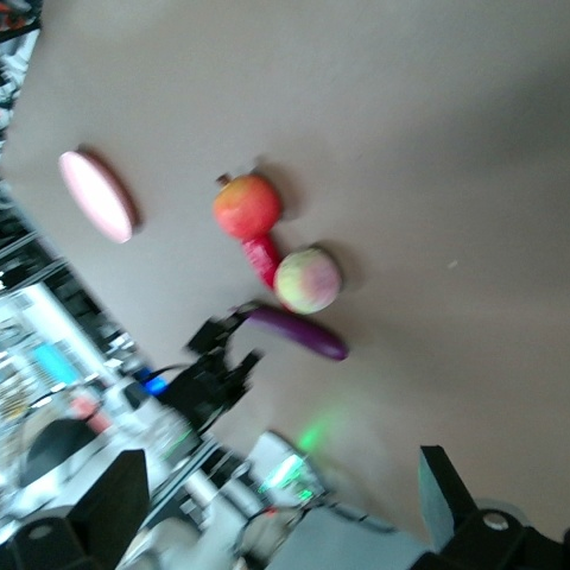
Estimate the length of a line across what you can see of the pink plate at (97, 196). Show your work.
Real size ≈ 19.5 cm
Edges: (67, 151), (133, 234)
Size in pixels = √((133 - 67)² + (234 - 151)²) = 106 px
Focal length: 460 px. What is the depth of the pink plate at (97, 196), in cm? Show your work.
Distance = focal length × real size / size in pixels = 460 × 19.5 / 106 = 84.6 cm
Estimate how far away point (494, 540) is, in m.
0.097
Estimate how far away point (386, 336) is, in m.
0.606
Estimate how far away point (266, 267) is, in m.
0.628
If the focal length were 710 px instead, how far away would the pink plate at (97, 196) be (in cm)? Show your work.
Distance = focal length × real size / size in pixels = 710 × 19.5 / 106 = 130.6 cm
